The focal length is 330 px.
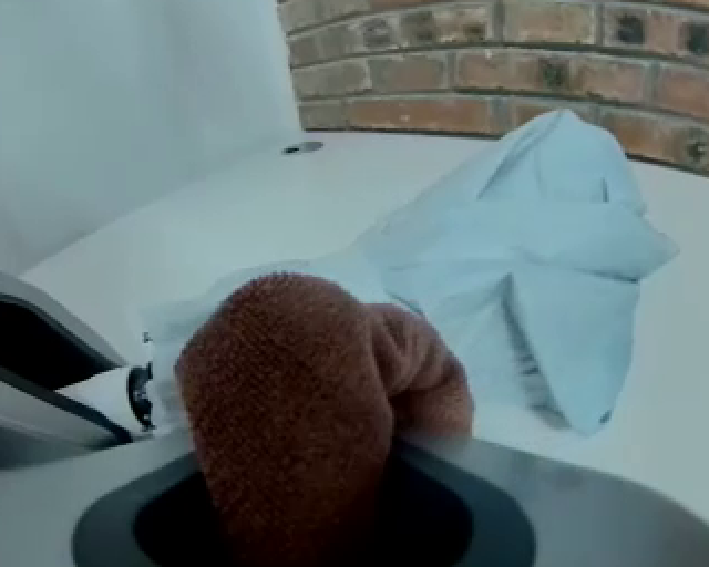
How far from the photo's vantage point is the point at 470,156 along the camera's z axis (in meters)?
0.396

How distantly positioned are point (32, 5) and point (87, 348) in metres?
0.468

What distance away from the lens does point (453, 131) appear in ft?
1.488

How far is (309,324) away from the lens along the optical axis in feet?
0.248

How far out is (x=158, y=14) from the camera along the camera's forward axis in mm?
341

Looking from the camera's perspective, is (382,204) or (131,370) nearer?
(131,370)

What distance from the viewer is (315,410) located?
0.071 meters

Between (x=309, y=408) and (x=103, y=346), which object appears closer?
(x=309, y=408)

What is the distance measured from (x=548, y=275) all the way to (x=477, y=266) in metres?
0.026

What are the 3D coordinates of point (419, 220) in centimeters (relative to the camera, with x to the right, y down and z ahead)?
(2.4, -2.3, 12.3)

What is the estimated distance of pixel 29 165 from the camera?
29.1cm

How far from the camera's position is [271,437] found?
67mm

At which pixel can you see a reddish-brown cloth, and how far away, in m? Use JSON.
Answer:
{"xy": [293, 410], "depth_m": 0.070}

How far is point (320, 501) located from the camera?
71mm

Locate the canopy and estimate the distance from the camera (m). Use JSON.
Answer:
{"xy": [539, 255], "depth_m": 0.109}

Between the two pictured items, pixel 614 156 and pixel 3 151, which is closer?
pixel 614 156

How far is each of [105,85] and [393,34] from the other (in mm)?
406

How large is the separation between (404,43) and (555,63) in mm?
202

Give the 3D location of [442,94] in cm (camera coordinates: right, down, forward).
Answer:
(12.8, -26.1, 42.9)
